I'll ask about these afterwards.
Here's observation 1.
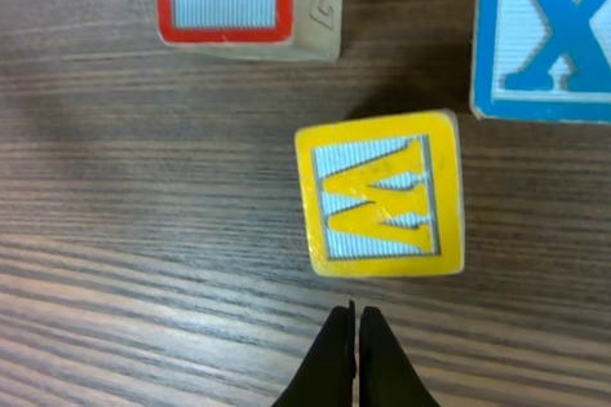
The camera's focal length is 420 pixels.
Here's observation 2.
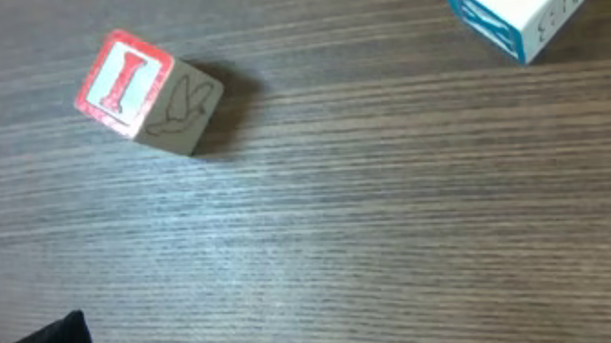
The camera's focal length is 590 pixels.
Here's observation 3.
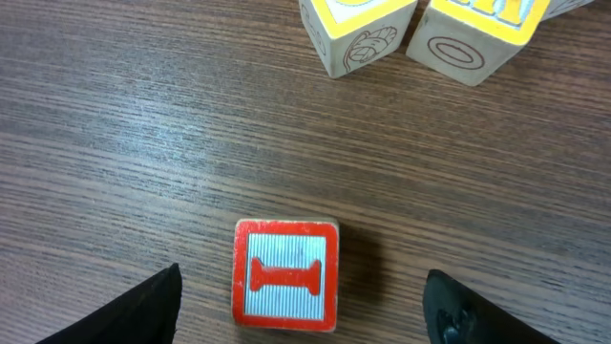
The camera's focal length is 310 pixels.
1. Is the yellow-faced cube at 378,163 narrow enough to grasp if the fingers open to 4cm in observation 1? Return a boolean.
true
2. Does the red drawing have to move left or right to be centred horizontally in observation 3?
left
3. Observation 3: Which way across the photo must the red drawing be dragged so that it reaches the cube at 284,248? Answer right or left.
left
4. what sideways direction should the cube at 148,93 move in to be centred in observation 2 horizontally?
right
